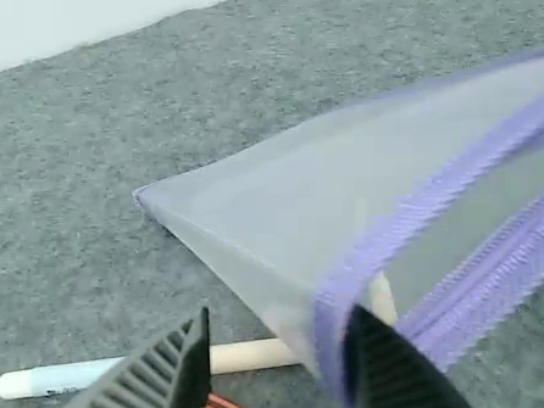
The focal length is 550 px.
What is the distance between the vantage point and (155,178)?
1.091 ft

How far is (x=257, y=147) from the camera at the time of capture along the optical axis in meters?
0.35

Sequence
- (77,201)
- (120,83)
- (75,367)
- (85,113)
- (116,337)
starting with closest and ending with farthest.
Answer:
(75,367), (116,337), (77,201), (85,113), (120,83)

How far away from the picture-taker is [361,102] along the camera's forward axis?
1.295 ft

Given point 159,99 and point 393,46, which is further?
point 393,46

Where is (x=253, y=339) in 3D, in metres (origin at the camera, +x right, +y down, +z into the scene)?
(-0.009, 0.061, 0.246)

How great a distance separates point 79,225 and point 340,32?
11.46 inches

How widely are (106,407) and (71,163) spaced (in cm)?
27.7

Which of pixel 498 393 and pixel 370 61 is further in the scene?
pixel 370 61

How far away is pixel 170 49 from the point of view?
45.8 cm

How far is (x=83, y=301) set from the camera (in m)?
0.26

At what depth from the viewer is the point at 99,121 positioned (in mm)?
380

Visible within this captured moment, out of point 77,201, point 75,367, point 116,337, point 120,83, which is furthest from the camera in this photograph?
point 120,83

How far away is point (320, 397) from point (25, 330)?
0.453 feet

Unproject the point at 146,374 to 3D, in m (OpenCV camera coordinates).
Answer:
(-0.023, 0.032, 0.101)

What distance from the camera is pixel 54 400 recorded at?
22.3 centimetres

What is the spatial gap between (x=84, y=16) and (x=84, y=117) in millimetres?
120

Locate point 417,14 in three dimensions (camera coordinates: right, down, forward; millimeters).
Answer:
(130, -169, 509)

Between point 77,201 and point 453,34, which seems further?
point 453,34

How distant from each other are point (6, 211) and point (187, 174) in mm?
104

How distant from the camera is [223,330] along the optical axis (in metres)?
0.25

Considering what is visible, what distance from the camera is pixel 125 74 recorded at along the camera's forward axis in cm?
42.7

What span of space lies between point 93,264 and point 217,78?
19.7 centimetres
